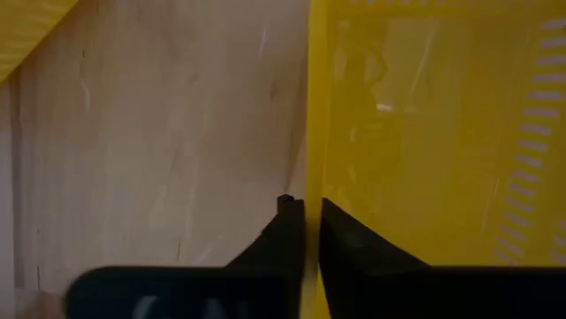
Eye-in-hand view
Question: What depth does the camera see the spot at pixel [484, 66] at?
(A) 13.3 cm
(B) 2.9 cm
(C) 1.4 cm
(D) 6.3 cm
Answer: (A)

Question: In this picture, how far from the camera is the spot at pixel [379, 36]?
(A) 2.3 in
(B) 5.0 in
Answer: (B)

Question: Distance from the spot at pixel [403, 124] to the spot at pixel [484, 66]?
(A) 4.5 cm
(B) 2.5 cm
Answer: (A)

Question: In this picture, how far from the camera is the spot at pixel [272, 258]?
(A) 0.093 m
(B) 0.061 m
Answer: (B)

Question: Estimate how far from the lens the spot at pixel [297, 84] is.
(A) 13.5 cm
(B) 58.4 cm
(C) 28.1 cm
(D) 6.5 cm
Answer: (A)

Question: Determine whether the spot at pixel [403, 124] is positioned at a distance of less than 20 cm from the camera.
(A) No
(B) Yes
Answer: (B)

